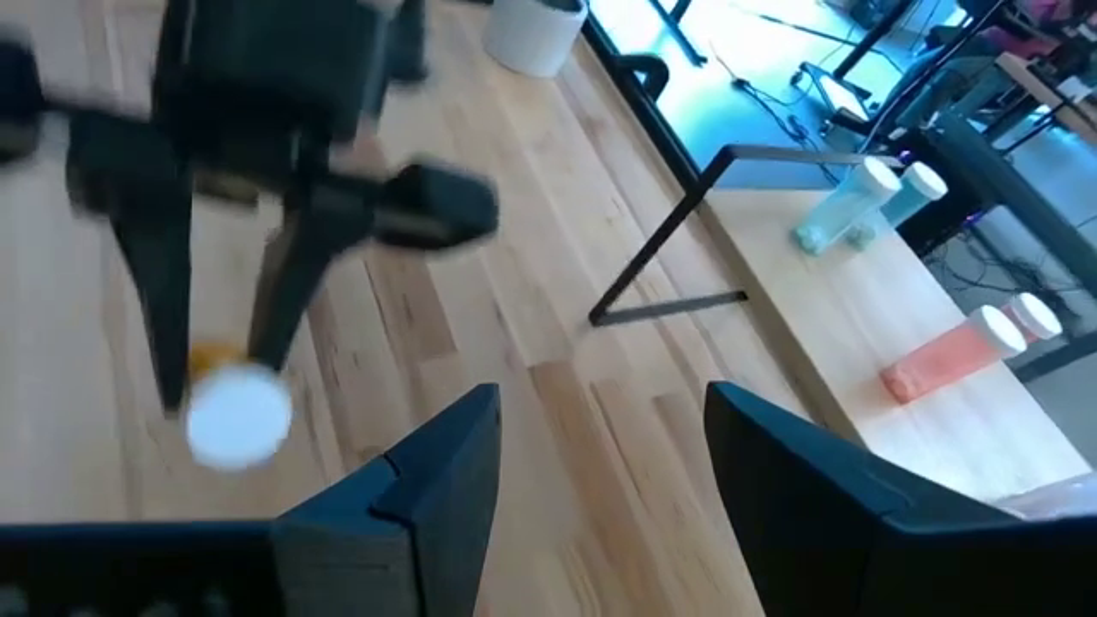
**narrower than 34 mm, the pink bottle at column 984, row 341?**
yes

**Now determine: the pink bottle at column 984, row 341 or the white cap at column 242, row 403, which is farther from the camera?**
the pink bottle

